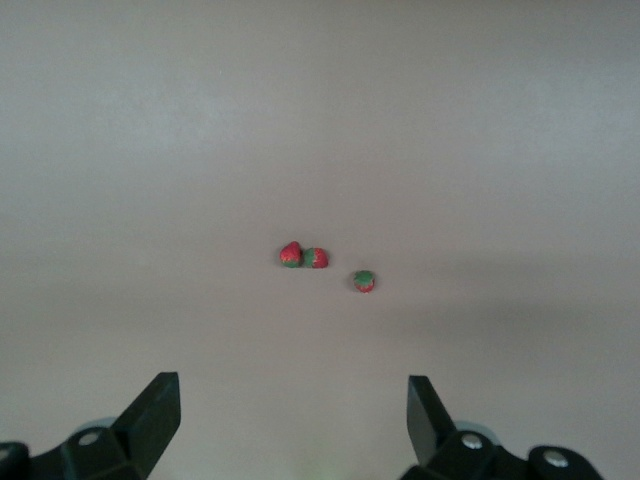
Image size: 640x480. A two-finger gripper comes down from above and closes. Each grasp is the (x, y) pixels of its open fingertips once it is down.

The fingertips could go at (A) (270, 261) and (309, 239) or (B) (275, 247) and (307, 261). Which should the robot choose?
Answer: A

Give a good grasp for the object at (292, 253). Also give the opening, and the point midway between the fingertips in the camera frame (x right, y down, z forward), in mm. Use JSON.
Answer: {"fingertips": [[286, 230], [297, 278]], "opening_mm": 74, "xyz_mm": [-45, 19, 575]}

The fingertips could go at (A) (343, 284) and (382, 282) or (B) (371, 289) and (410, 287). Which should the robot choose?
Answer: A

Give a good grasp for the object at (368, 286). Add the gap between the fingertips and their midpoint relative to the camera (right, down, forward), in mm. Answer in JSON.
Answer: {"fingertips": [[347, 284], [380, 275]], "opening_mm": 50, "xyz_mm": [62, 58, 581]}

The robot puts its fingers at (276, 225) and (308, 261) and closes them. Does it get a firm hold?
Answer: No

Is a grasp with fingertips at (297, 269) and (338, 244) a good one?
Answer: No

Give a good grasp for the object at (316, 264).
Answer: [[316, 240], [317, 271]]

